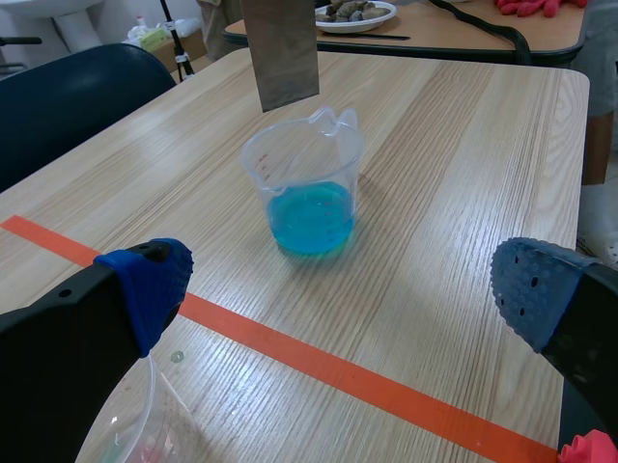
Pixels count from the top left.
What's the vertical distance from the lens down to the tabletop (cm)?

23.9 cm

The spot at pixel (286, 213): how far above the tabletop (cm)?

5.3 cm

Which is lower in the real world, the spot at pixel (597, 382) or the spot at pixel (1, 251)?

the spot at pixel (1, 251)

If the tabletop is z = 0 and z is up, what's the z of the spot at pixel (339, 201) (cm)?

5.2 cm

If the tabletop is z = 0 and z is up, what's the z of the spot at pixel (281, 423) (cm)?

0.0 cm

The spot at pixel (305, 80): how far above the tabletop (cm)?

13.4 cm

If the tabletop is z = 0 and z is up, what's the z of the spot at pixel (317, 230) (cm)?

3.2 cm

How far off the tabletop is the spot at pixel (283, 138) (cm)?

7.5 cm

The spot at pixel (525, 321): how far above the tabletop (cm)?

14.8 cm

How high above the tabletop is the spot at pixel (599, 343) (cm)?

16.2 cm

